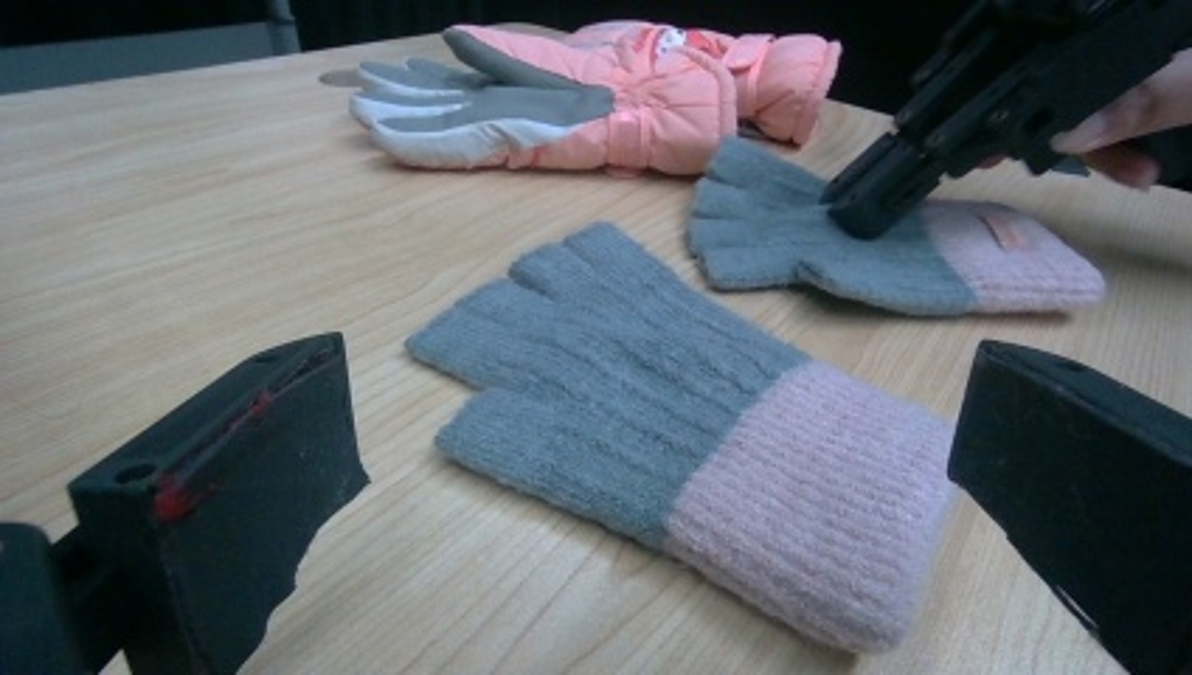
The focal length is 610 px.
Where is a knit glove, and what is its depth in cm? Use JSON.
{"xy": [650, 414], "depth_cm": 17.0}
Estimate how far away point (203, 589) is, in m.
0.06
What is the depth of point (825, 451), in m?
0.15
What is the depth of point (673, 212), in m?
0.30
